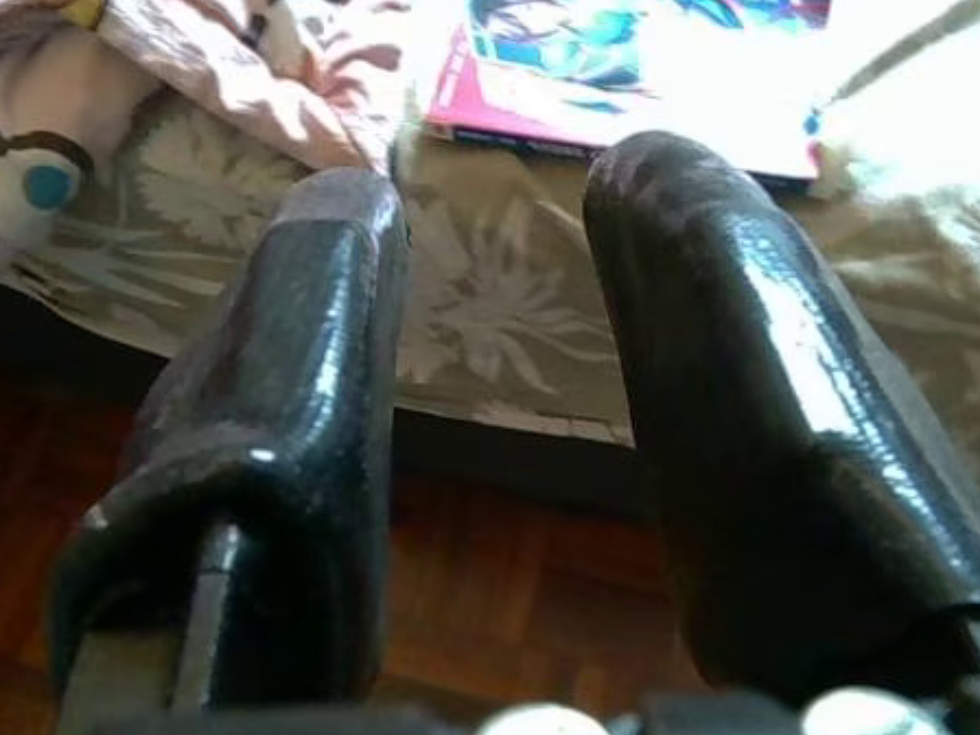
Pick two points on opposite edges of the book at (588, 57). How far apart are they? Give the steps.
Real span: about 20.5 cm
Opposite edges: (451, 44), (817, 79)
Apparent span = sqrt((817 - 451)^2 + (79 - 44)^2) = 368 px
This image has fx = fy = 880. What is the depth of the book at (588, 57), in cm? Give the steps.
Distance = focal length * real span / apparent span = 880 * 20.5 / 368 = 49.0 cm
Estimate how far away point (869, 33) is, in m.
0.509
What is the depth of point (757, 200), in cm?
7.5
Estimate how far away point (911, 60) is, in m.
0.502
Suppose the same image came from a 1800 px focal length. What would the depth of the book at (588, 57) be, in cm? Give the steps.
Distance = focal length * real span / apparent span = 1800 * 20.5 / 368 = 100.3 cm
